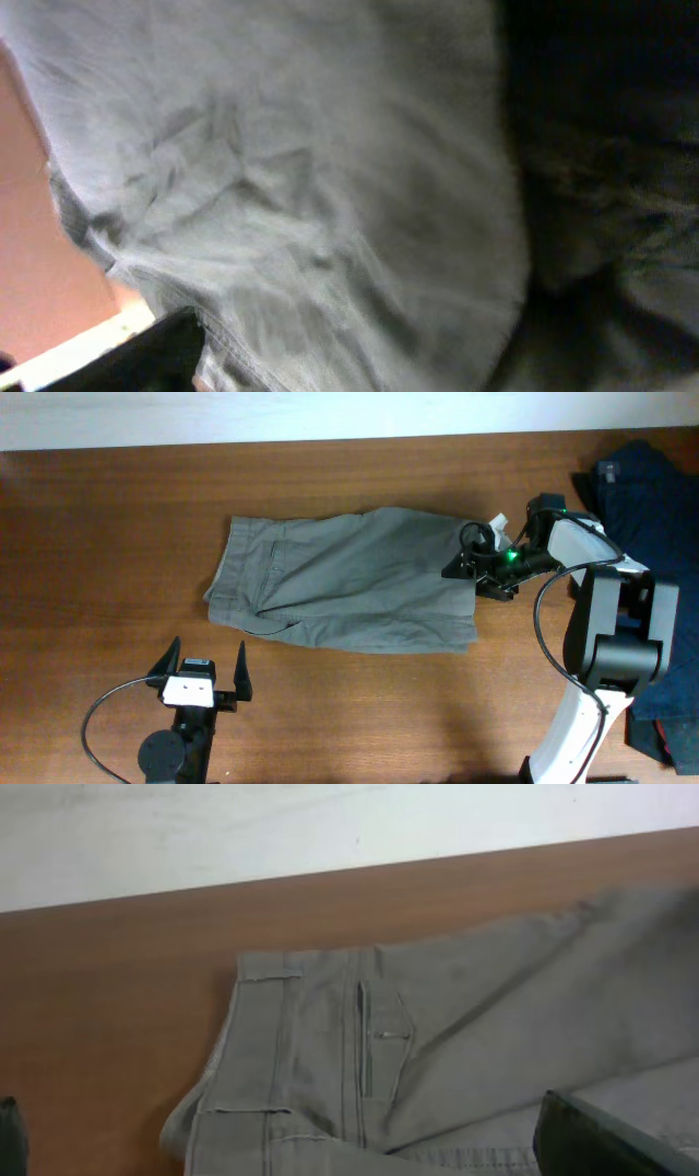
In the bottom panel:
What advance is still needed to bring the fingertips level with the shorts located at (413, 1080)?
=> 18.9 cm or so.
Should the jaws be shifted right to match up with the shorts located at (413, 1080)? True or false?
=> true
